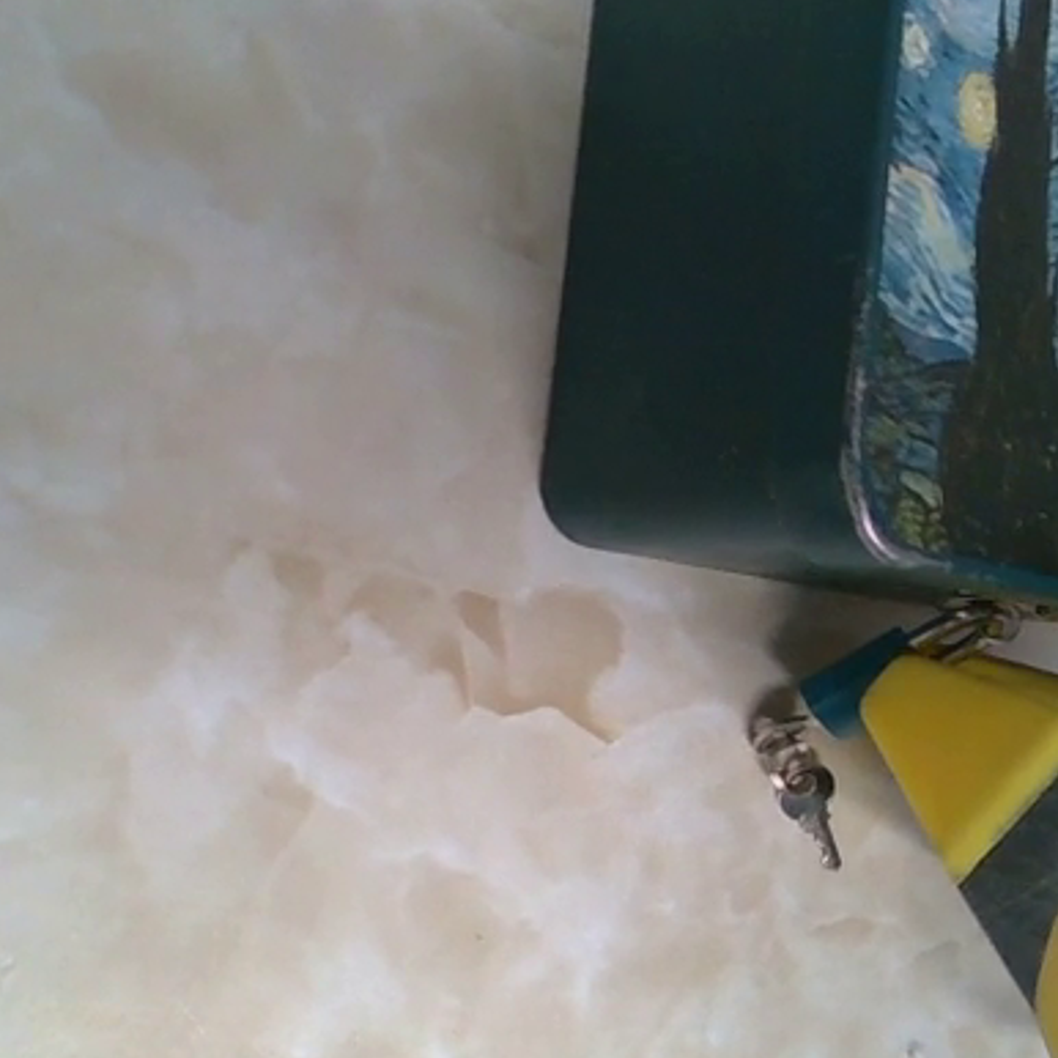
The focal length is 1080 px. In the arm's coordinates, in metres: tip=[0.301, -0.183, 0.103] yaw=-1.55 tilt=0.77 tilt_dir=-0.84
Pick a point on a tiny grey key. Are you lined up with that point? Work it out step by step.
Tiny grey key: pixel (809, 798)
Where the gripper would land, going straight down: (164, 779)
Offset right in the image ≈ 0.145 m
Offset up in the image ≈ -0.020 m
Image right, in the arm's axes = (cos(yaw), sin(yaw)) = (cos(-1.55), sin(-1.55)) = (0.021, -1.000)
Image up, in the arm's axes = (-sin(yaw), cos(yaw)) = (1.000, 0.021)
Move = offset right × image right + offset up × image up = 0.145 × (0.021, -1.000) + (-0.020) × (1.000, 0.021) = (-0.017, -0.145) m
Goal = tip + move = (0.301, -0.183) + (-0.017, -0.145) = (0.284, -0.328) m
Length of the move = √((-0.017)² + (-0.145)²) = 0.146 m
Lined up (within 0.02 m)? 0.146 ≥ 0.02, so no
